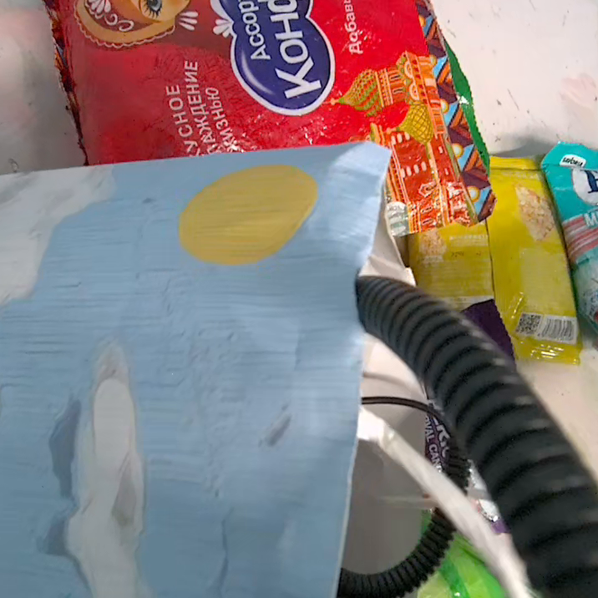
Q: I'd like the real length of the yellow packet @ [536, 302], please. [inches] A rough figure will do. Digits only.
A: 6
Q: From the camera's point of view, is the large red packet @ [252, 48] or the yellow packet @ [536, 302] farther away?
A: yellow packet
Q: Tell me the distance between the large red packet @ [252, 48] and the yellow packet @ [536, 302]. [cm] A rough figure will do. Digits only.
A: 24
